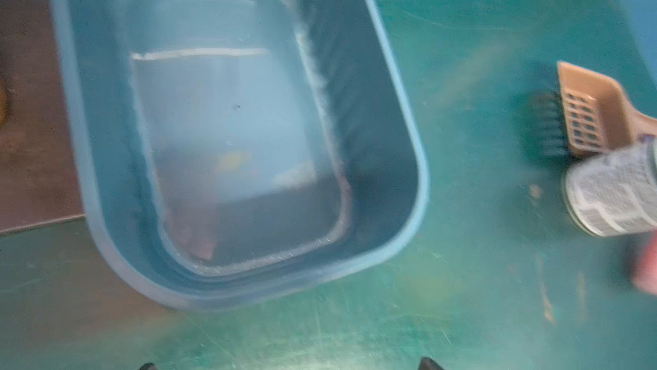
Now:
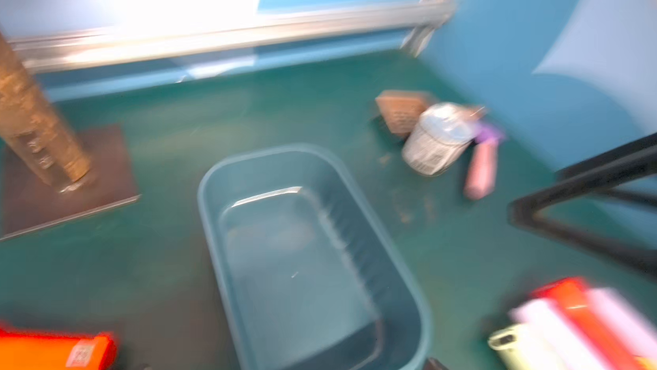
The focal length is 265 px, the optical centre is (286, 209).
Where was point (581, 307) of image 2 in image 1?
out of view
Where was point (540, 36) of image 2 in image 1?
out of view
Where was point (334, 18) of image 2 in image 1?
out of view
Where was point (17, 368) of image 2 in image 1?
out of view
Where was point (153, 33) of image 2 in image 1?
out of view
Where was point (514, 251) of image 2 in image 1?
out of view
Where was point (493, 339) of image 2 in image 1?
out of view
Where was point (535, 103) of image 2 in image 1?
out of view
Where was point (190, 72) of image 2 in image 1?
out of view
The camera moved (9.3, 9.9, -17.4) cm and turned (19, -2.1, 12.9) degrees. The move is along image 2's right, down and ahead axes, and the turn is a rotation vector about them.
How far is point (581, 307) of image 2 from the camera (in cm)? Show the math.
Same point in image 1: out of view, so can't triangulate
Depth: about 28.3 cm
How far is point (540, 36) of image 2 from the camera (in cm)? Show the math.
Same point in image 1: out of view, so can't triangulate
Depth: about 44.0 cm
